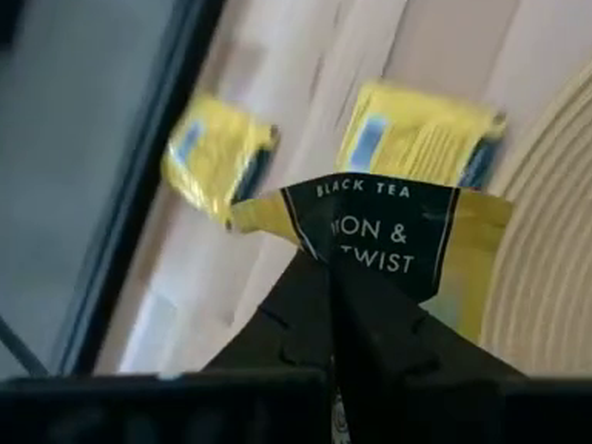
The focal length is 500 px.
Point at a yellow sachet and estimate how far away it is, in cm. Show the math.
Location: (224, 144)
Opposite edges: (192, 204), (239, 109)
Apparent size = sqrt((239 - 192)^2 + (204 - 109)^2) = 106 px
Physical size: about 6.6 cm
Distance from the camera = focal length * physical size / apparent size = 500 * 6.6 / 106 = 31.1 cm
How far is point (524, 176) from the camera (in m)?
0.211
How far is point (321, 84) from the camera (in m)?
0.279
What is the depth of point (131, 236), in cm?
33.7
